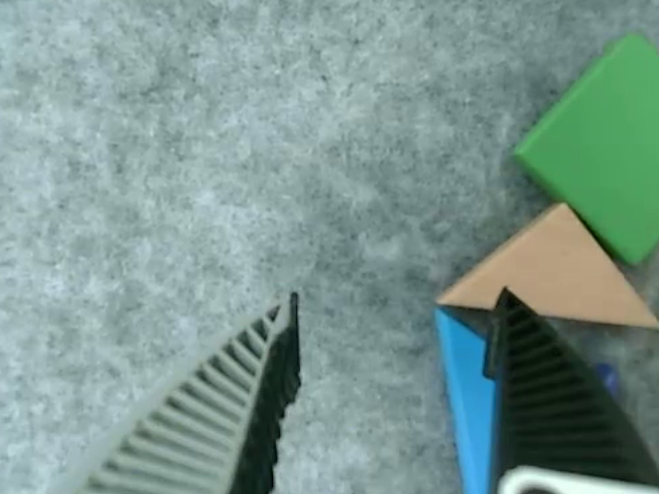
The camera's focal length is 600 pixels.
* **the spot at [421, 159] depth value (inches):** 5.3
* **the spot at [445, 463] / the spot at [249, 103] distance (inches):** 3.7
* **the spot at [462, 131] camera distance (inches):** 5.3
* **depth of the spot at [445, 463] (inches):** 5.6
* **range to the spot at [249, 103] (inches):** 5.3
